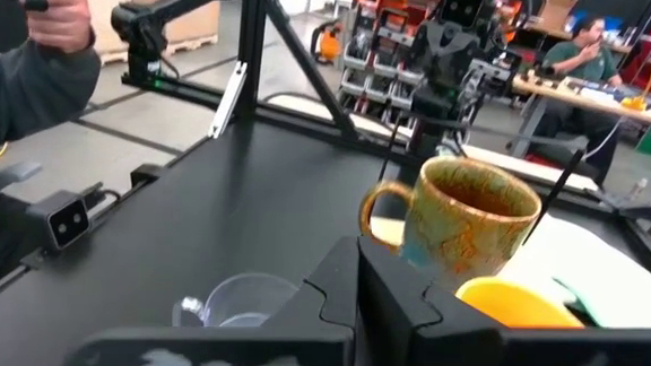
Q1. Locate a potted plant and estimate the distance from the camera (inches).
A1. I don't see any potted plant in this image.

Q2. In terms of depth, which comes first from the camera: the surface at (608, 177) or the surface at (12, 170)?
A2. the surface at (12, 170)

Q3. please estimate depth for the surface at (540, 191)
A3. approx. 27.5 inches

Q4. Does the photo show a mug?
A4. yes

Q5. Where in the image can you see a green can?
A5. I don't see any green can in this image.

